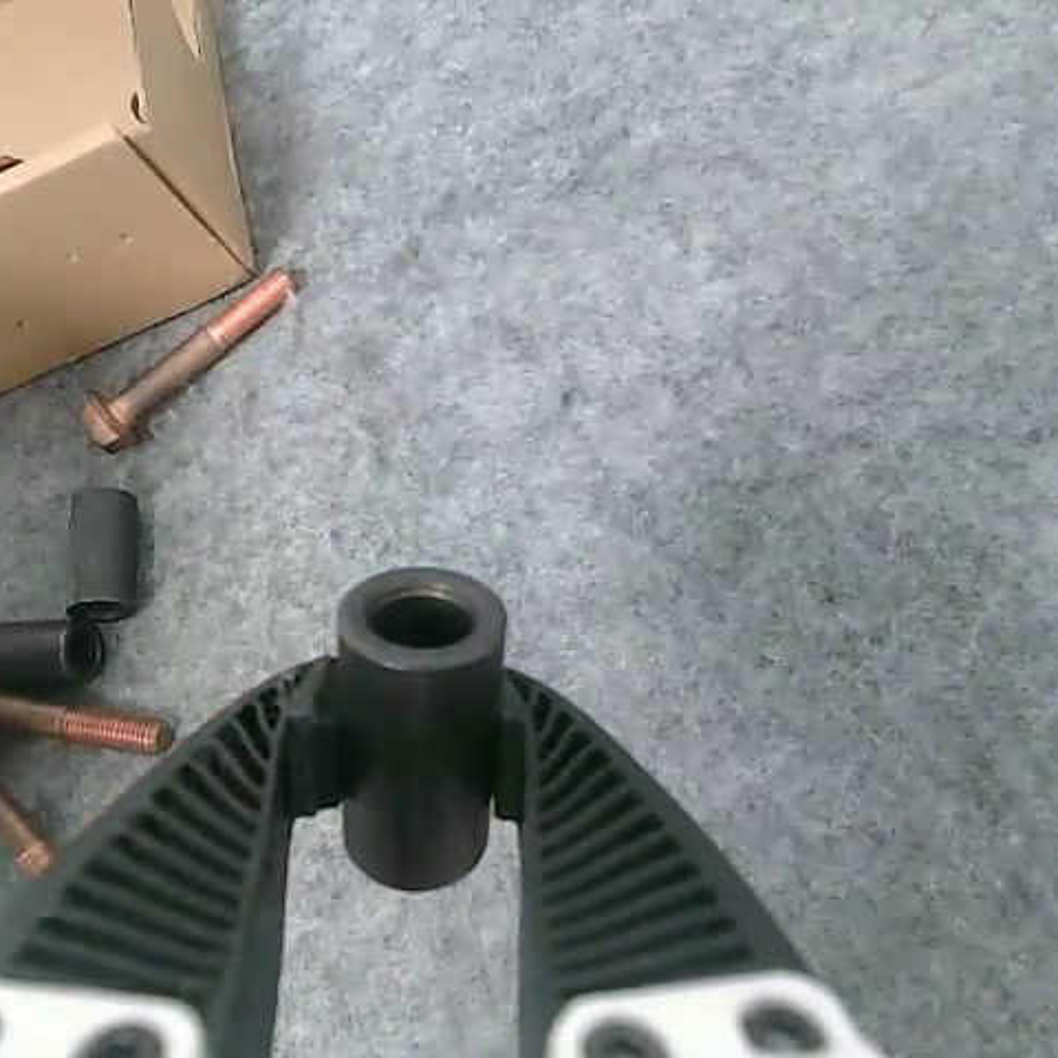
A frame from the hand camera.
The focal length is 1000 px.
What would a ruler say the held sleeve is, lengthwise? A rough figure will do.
about 4cm
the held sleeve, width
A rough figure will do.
about 2cm
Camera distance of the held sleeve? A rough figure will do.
about 12cm
